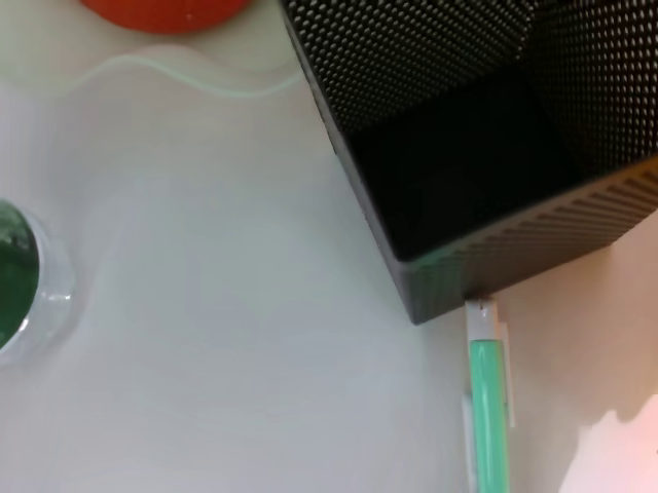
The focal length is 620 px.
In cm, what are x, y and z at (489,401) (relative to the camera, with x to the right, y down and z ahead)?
(4.8, 4.7, 19.3)

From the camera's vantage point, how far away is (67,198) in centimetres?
23.6

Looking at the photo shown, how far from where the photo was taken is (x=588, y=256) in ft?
0.68

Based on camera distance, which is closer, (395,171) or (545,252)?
(545,252)

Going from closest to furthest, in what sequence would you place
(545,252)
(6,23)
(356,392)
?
(545,252), (356,392), (6,23)

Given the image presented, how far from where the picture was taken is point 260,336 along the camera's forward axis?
21.5 cm

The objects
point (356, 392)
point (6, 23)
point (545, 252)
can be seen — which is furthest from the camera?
point (6, 23)

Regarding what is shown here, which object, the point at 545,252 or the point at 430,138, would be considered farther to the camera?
the point at 430,138

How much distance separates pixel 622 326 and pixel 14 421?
0.680 feet

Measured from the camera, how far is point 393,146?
0.729 feet

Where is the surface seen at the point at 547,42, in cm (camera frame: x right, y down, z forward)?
(6.7, -6.5, 19.9)

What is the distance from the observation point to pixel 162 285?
22.4 cm

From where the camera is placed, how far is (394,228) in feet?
0.71

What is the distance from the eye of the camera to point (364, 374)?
20.7 cm

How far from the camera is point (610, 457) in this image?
19.2cm

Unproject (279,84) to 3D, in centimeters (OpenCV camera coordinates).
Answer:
(-2.1, -6.2, 23.6)

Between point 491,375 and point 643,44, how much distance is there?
102mm

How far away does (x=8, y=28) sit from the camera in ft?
0.84

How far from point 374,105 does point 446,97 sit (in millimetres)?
29

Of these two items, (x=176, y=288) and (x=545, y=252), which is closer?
(x=545, y=252)

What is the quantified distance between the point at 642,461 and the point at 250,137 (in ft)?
0.56

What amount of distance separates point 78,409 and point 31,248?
0.06 meters

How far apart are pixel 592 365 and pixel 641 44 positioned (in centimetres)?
9.7
